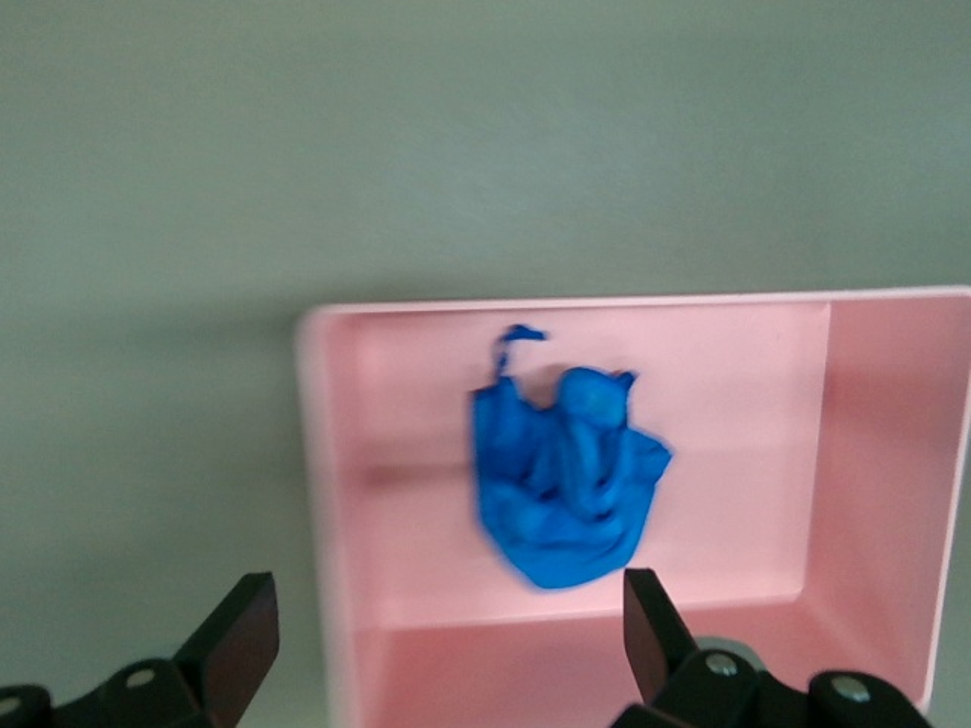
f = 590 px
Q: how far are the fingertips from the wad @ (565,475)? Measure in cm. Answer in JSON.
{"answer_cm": 18}
